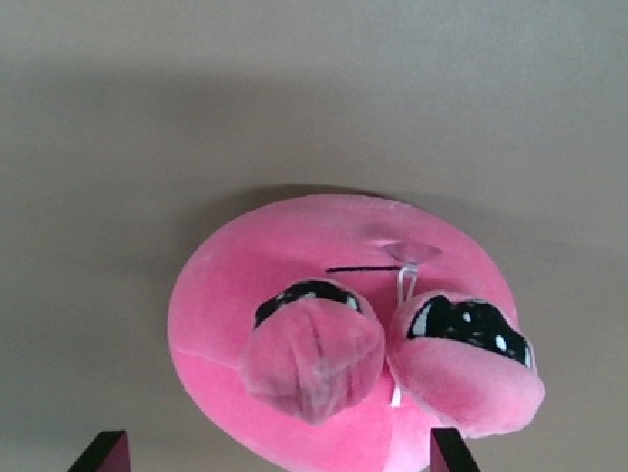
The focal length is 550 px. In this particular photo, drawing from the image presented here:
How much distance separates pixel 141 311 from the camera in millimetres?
367

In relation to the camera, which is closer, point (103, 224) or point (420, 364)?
point (420, 364)

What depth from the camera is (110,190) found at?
34.0cm

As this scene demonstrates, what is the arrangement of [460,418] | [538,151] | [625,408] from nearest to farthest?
[460,418] < [538,151] < [625,408]

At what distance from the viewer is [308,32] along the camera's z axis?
1.006ft

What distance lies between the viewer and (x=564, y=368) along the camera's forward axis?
0.372 metres

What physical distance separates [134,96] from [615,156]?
11.21 inches

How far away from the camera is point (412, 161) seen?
32.8 centimetres

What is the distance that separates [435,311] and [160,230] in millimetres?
194

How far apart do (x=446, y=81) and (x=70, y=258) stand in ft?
0.845

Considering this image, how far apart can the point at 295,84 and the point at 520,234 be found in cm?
16.5

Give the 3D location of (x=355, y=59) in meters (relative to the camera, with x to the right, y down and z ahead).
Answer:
(0.023, -0.099, 0.310)

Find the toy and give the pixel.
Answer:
[349,338]

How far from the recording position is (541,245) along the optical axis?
34.3cm

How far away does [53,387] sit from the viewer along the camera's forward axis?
0.388m

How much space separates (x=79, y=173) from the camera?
33.7 centimetres

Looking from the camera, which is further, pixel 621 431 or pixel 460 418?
pixel 621 431

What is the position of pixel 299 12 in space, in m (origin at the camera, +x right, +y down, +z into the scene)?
(-0.008, -0.123, 0.303)
